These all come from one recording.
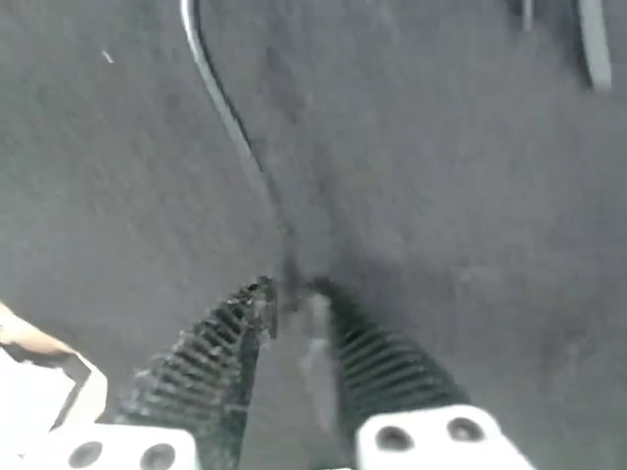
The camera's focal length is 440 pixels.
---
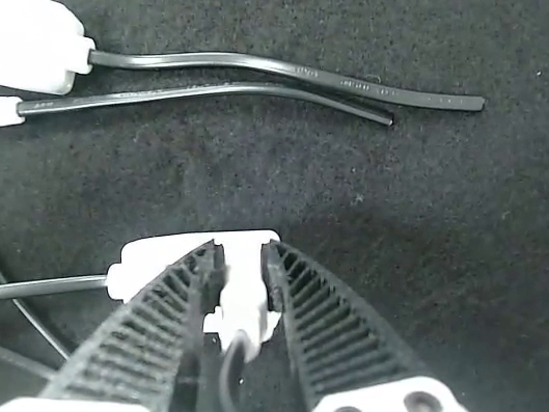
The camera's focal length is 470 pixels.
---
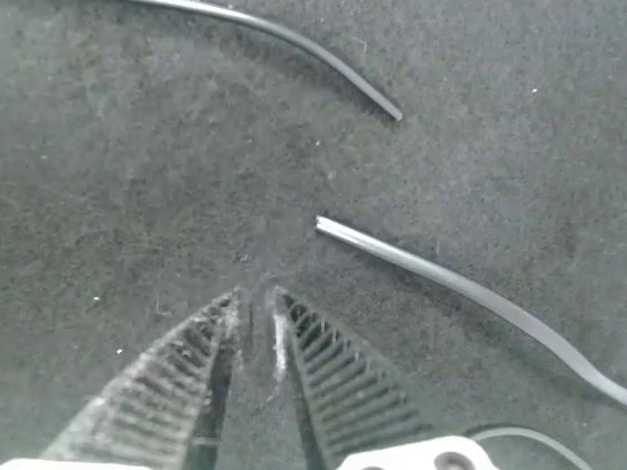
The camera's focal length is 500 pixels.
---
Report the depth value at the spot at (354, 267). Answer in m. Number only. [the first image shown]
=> 0.145
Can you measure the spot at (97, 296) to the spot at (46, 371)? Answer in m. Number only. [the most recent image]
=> 0.026
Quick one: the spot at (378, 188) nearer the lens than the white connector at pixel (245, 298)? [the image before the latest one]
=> no
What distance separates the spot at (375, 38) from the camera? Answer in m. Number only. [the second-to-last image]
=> 0.157
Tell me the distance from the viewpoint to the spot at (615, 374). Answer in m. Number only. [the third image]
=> 0.158
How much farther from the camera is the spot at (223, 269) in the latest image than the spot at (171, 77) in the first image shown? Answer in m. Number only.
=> 0.020
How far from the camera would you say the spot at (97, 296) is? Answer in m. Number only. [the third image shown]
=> 0.140
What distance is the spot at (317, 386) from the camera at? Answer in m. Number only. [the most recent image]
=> 0.098
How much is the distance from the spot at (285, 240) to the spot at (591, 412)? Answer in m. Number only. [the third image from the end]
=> 0.132
